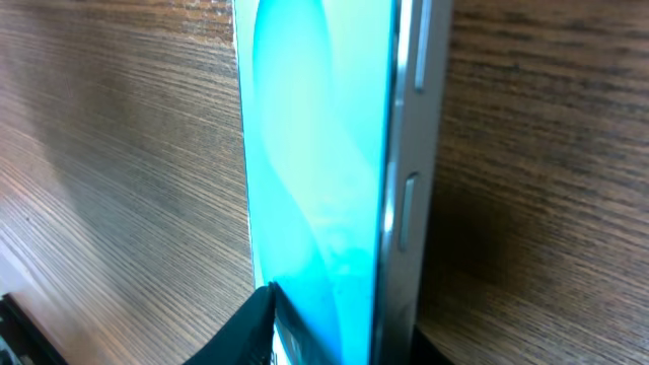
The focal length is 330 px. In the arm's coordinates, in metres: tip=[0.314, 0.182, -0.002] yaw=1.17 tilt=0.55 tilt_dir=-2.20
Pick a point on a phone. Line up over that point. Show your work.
Phone: at (341, 60)
Going straight down, the gripper lands at: (320, 302)
Error right in the picture ≈ 0.012 m
Error up in the picture ≈ 0.065 m
Picture right, in the arm's axes = (cos(yaw), sin(yaw)) = (cos(1.17), sin(1.17)) = (0.390, 0.921)
Picture up, in the arm's axes = (-sin(yaw), cos(yaw)) = (-0.921, 0.390)
Move = error right · picture right + error up · picture up = 0.012 · (0.390, 0.921) + 0.065 · (-0.921, 0.390) = (-0.055, 0.036) m
Target = tip + move = (0.314, 0.182) + (-0.055, 0.036) = (0.259, 0.218) m
Distance to move = √((-0.055)² + 0.036²) = 0.066 m
Lined up already (within 0.02 m)? 0.066 ≥ 0.02, so no
